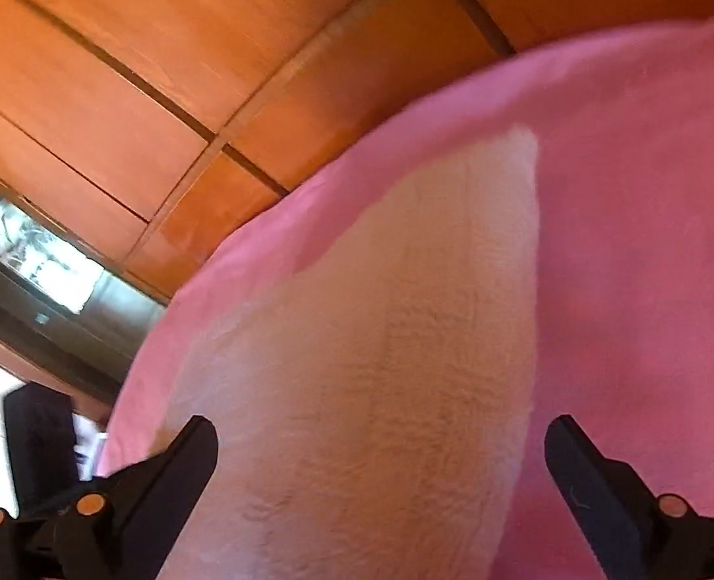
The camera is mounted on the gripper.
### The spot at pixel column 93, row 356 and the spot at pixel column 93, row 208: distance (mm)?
2325

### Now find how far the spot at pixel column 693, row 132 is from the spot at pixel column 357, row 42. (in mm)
321

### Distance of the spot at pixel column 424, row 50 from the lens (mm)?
343

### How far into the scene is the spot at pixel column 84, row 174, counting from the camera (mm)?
692

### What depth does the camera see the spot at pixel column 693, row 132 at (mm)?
132

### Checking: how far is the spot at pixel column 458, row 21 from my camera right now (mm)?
305

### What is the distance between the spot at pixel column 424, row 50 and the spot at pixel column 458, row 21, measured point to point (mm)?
48

